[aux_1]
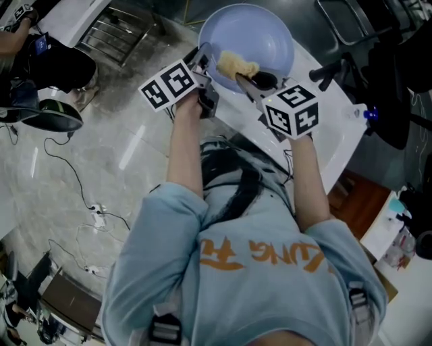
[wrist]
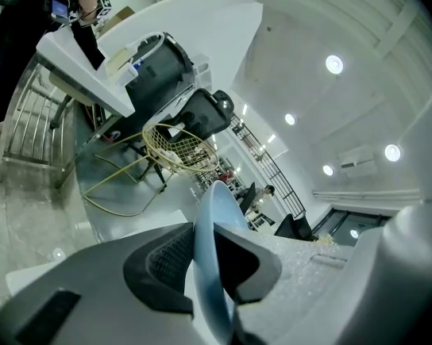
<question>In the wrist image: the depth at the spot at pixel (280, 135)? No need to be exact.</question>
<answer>Approximately 6.1 meters.</answer>
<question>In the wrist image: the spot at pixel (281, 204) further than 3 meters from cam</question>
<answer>yes</answer>
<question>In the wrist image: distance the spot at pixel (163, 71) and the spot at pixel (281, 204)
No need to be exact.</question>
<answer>They're about 6.3 meters apart.</answer>
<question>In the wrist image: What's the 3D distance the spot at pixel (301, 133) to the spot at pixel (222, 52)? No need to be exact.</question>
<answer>Roughly 5.1 meters in a straight line.</answer>
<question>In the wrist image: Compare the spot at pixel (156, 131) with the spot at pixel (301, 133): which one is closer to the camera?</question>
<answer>That would be the spot at pixel (156, 131).</answer>
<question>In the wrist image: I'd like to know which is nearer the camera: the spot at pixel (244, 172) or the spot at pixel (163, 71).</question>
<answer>That's the spot at pixel (163, 71).</answer>
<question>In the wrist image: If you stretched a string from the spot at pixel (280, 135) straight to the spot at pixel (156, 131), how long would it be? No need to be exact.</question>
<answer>About 6.7 meters apart.</answer>
